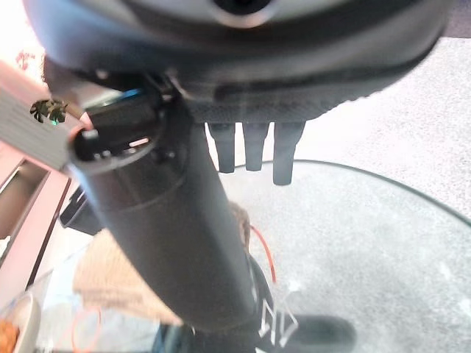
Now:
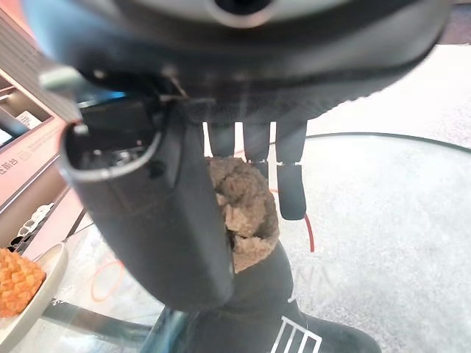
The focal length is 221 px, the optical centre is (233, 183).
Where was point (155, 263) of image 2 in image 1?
on the gripper
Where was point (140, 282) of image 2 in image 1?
on the gripper
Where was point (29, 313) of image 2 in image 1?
out of view
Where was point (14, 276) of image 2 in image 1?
out of view
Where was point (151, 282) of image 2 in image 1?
on the gripper
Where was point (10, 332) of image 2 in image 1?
out of view
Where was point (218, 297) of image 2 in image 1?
on the gripper
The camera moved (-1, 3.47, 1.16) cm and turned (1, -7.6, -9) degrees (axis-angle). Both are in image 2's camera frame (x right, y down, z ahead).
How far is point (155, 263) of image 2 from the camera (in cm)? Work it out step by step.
In image 1: it moves with the camera, so can't triangulate
Estimated depth ~ 7.0 cm
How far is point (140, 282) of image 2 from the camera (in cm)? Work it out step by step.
In image 1: it moves with the camera, so can't triangulate
Estimated depth ~ 7.7 cm
